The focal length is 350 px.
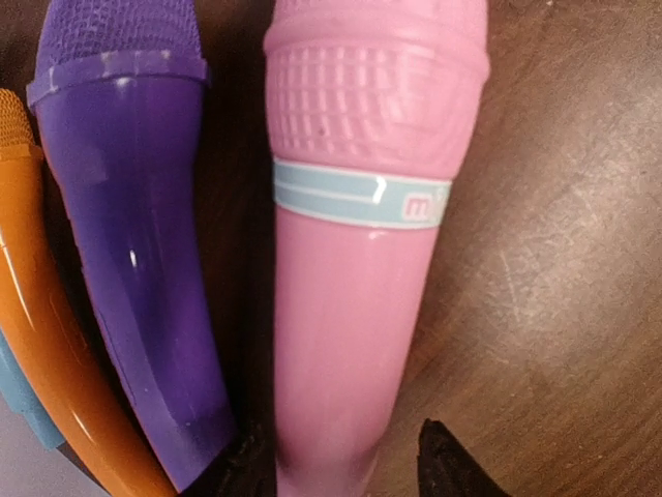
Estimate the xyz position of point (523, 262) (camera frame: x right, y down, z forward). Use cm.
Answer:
(5.5, 0.1, 9.4)

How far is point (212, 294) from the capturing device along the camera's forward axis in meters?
0.11

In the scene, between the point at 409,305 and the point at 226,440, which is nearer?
the point at 409,305

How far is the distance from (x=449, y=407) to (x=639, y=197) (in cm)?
9.6

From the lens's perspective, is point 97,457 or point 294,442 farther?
point 97,457

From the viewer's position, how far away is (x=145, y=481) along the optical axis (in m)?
0.12

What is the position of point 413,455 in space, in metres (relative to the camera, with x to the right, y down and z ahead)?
(0.028, 0.076, 0.119)

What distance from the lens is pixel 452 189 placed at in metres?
0.09

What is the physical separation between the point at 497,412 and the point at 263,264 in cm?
9.7

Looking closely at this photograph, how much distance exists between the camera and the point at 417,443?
0.12 metres

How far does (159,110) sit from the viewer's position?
61 mm

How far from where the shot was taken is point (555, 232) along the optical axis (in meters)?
0.09

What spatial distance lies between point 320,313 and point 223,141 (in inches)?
2.50

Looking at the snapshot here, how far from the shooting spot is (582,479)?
113 mm

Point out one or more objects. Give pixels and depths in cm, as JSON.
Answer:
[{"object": "pink microphone", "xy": [362, 311], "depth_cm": 6.4}]

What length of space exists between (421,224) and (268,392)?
90 millimetres

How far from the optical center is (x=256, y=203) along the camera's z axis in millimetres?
101
